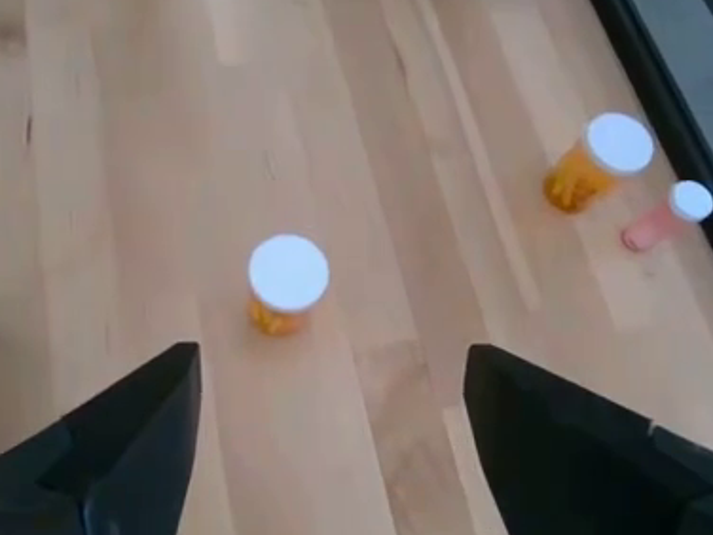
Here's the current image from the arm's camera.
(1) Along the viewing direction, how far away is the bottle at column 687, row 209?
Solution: Estimated at 394mm.
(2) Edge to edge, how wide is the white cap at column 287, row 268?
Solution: Something like 45mm.
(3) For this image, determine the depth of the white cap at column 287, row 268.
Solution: About 346mm.
